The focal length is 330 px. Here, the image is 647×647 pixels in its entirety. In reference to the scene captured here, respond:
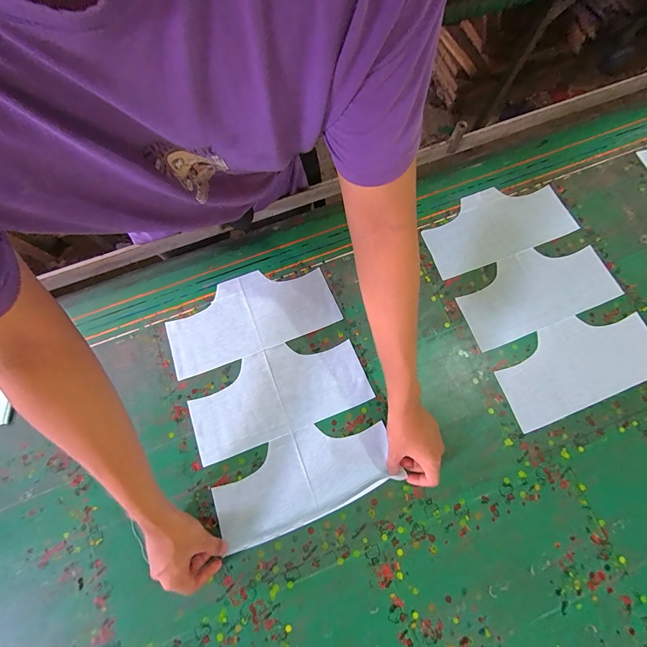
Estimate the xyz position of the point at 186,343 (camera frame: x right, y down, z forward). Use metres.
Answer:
(-0.254, 0.036, 0.606)

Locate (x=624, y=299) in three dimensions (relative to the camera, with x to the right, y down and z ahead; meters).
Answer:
(0.589, -0.047, 0.638)

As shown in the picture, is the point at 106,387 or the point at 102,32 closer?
the point at 102,32

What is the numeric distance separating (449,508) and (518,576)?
0.142 m

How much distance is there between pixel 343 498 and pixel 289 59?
22.34 inches

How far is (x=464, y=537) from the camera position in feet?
1.749

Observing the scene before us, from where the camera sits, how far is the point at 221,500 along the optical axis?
1.782 feet

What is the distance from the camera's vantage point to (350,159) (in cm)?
31.6

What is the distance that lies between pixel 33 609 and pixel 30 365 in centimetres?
45.1

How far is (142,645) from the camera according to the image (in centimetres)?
49.9

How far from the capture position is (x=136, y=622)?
0.508 m

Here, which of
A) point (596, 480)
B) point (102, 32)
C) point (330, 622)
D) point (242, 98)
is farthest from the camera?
point (596, 480)

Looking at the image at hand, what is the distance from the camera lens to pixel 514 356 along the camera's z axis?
23.91 inches

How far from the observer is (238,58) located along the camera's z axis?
217 millimetres

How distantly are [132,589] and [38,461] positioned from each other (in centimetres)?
26.5

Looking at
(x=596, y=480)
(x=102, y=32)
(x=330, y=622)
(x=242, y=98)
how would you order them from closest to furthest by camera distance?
(x=102, y=32) → (x=242, y=98) → (x=330, y=622) → (x=596, y=480)

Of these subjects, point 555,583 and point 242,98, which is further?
point 555,583

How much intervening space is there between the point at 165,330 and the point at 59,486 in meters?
0.308

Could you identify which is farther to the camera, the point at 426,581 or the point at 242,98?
the point at 426,581

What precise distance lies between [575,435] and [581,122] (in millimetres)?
711

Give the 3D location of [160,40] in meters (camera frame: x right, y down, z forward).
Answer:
(-0.097, -0.168, 0.193)

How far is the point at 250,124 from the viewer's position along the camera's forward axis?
27.8cm

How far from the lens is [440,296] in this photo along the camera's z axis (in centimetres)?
63.9
